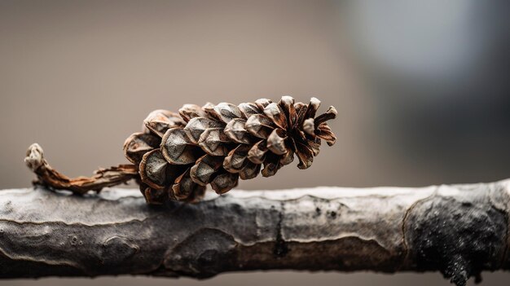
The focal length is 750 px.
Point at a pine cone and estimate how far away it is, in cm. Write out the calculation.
Pixel: (223, 145)
Endpoints: (134, 163), (334, 117)
Span in pixels = sqrt((334 - 134)^2 + (163 - 117)^2) = 205 px
Real span ≈ 5.6 cm
Depth = focal length * real span / span in pixels = 750 * 5.6 / 205 = 20.5 cm
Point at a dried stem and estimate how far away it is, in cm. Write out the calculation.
Pixel: (77, 182)
Endpoints: (27, 165), (137, 177)
Span in pixels = sqrt((137 - 27)^2 + (177 - 165)^2) = 111 px
Real span ≈ 3.2 cm
Depth = focal length * real span / span in pixels = 750 * 3.2 / 111 = 21.6 cm
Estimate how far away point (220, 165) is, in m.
0.20
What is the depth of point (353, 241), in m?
0.22
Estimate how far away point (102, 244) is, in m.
0.21
